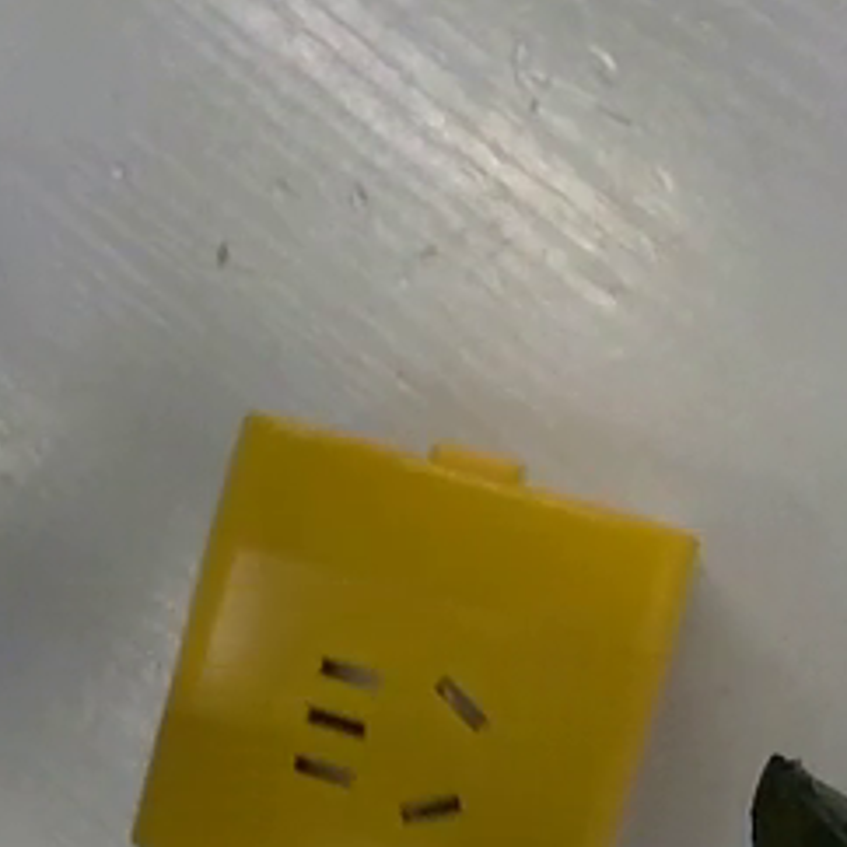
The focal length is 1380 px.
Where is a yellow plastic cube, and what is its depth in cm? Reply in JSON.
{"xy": [414, 694], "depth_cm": 16.8}
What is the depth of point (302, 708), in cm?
17.1
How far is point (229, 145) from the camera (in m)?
0.224
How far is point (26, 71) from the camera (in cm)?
22.9
